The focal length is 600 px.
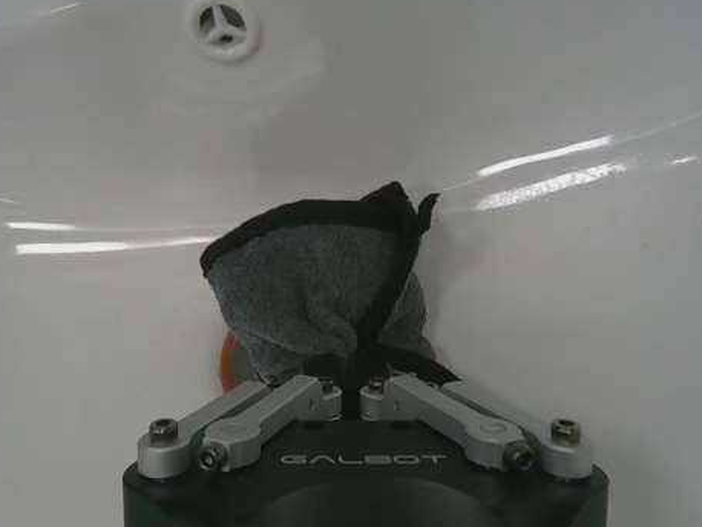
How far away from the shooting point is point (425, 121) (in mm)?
237

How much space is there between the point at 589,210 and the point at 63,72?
0.222m

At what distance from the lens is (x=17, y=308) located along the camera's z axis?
29.6 cm

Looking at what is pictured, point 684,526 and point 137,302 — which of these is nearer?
point 684,526

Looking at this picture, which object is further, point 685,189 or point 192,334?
point 192,334

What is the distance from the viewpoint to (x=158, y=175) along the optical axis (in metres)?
0.272

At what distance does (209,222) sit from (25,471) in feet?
0.489

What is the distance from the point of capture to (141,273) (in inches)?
11.17

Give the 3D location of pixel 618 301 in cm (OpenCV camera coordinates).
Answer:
(9.4, 1.3, 21.9)

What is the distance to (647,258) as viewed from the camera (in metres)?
0.217

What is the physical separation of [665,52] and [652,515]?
0.151 metres

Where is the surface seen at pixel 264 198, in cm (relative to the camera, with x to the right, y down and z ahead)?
(-4.0, -3.0, 27.2)

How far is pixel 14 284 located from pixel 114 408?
0.087 m

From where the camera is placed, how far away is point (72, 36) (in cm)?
23.6

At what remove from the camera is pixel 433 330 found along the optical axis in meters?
0.239

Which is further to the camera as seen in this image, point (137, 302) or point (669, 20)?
point (137, 302)

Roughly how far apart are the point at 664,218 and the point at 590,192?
1.01 inches

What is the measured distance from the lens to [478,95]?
227mm

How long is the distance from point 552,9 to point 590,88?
0.102 ft

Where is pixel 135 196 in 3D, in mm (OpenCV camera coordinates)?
(-103, -32, 279)

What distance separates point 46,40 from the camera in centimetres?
23.7
